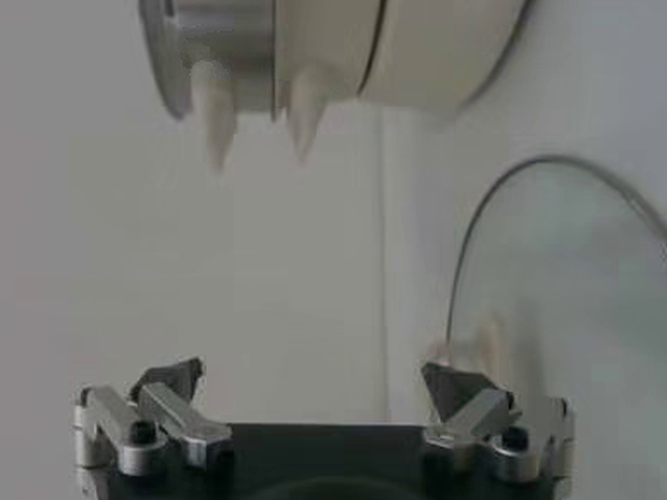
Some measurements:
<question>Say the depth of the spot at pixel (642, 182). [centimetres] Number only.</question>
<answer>26.2</answer>
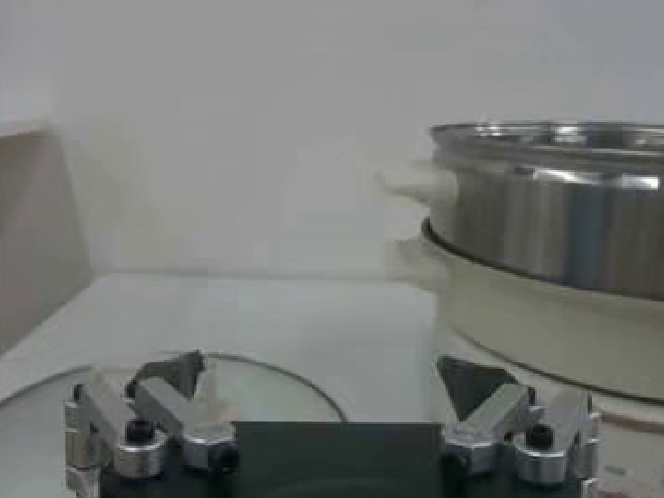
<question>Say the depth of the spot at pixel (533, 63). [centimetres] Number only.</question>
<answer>71.5</answer>
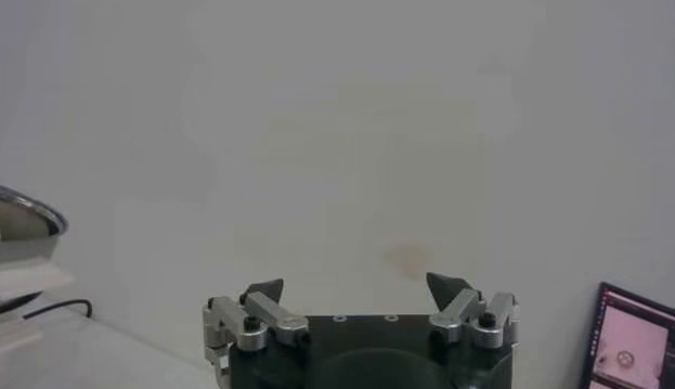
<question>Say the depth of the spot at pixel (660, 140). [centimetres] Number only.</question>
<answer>60.4</answer>
